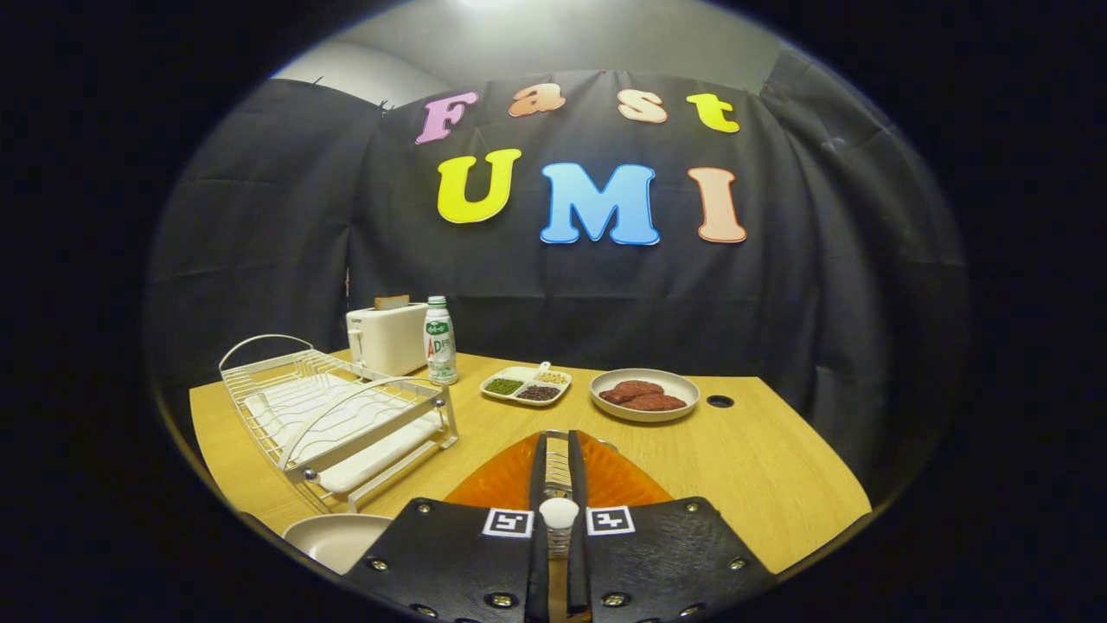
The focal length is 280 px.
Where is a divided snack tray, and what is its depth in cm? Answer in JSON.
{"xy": [526, 385], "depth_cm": 50.9}
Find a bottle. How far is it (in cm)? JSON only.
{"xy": [440, 339], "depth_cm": 49.9}
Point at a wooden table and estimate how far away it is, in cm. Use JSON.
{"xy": [761, 467], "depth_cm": 22.3}
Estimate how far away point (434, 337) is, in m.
0.494
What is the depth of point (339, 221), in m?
0.761
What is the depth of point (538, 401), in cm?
43.6
